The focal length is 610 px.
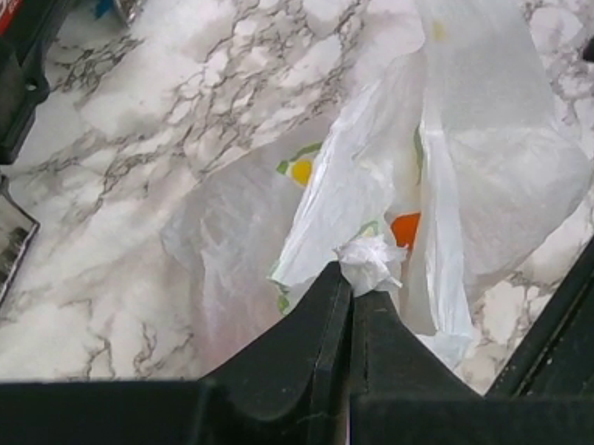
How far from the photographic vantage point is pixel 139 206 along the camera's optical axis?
424 mm

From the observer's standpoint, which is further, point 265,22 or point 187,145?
point 265,22

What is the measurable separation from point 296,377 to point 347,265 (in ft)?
0.168

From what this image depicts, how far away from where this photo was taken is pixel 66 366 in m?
0.382

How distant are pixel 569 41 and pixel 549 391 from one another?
383mm

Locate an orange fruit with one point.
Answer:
(406, 229)

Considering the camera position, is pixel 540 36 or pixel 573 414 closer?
pixel 573 414

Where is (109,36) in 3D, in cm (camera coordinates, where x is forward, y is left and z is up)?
(45.3, 13.3, 13.4)

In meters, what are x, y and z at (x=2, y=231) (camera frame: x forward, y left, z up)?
(0.359, 0.162, -0.004)

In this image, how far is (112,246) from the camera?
1.350 ft

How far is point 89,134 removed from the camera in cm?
42.7

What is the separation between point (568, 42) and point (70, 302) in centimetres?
55.6

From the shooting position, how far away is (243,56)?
48.6 centimetres

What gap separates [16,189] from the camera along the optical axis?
40.2cm

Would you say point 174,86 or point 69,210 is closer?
point 69,210

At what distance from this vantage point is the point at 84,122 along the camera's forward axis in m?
0.429

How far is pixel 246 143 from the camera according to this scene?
465 mm

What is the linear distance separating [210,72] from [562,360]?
38.0 cm
